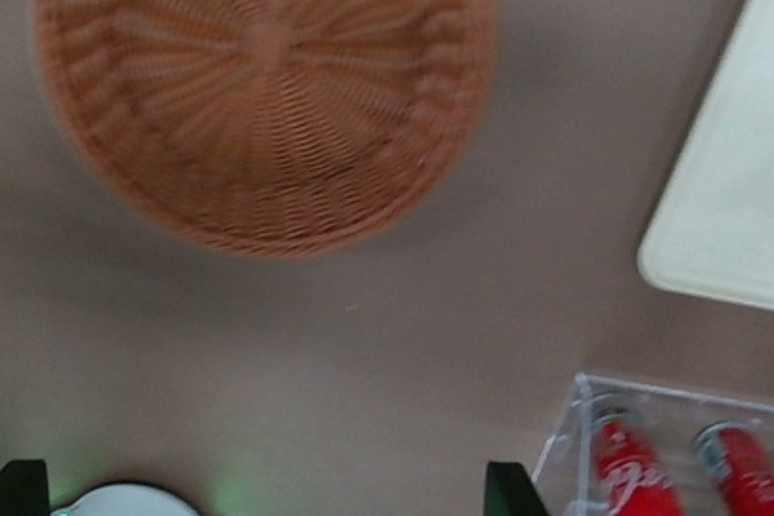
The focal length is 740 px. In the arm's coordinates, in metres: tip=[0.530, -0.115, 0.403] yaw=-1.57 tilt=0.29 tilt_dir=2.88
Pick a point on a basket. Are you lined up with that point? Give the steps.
Basket: at (268, 18)
Spot straight below the gripper: (349, 66)
Gap right in the picture ≈ -0.055 m
Gap up in the picture ≈ 0.033 m
Picture right, in the arm's axes = (cos(yaw), sin(yaw)) = (cos(-1.57), sin(-1.57)) = (0.001, -1.000)
Picture up, in the arm's axes = (-sin(yaw), cos(yaw)) = (1.000, 0.001)
Move = gap right × picture right + gap up × picture up = -0.055 × (0.001, -1.000) + 0.033 × (1.000, 0.001) = (0.033, 0.055) m
New position = tip + move = (0.530, -0.115) + (0.033, 0.055) = (0.563, -0.060) m
Length of the move = √(0.033² + 0.055²) = 0.064 m
Lined up (within 0.02 m)? 0.064 ≥ 0.02, so no
